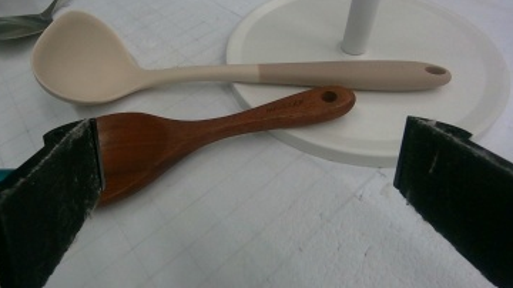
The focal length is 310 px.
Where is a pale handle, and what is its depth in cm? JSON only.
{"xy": [365, 74], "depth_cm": 21.3}
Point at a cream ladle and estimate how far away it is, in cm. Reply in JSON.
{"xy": [86, 69], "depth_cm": 24.9}
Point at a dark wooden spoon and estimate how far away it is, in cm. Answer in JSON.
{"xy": [147, 141], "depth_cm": 20.2}
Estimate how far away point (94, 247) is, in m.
0.179
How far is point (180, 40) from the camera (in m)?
0.303
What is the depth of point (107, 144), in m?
0.210
